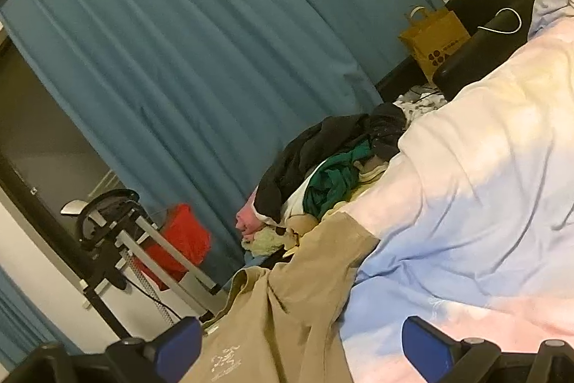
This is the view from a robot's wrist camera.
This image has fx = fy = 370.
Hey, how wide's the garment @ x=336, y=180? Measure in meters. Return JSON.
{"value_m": 0.124}
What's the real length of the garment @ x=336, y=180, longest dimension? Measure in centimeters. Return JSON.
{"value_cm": 32.0}
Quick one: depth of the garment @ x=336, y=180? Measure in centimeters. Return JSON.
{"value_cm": 117.3}
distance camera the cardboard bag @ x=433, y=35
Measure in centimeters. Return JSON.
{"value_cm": 127.5}
